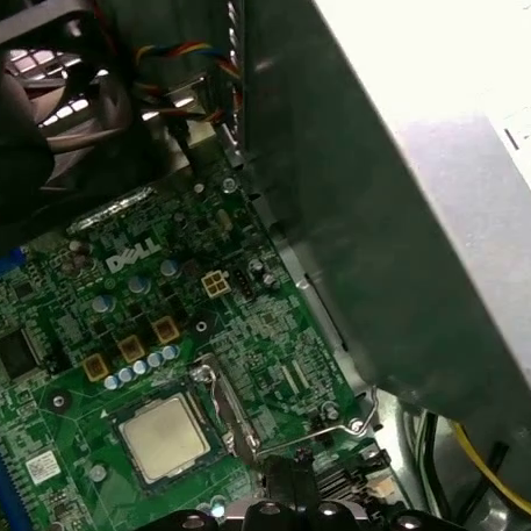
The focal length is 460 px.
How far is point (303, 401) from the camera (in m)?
0.22
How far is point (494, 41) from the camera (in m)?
0.09
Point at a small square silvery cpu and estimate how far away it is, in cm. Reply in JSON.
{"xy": [164, 439], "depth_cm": 21.0}
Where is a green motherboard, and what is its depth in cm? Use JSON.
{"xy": [64, 350], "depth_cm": 21.8}
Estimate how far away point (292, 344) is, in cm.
22.3
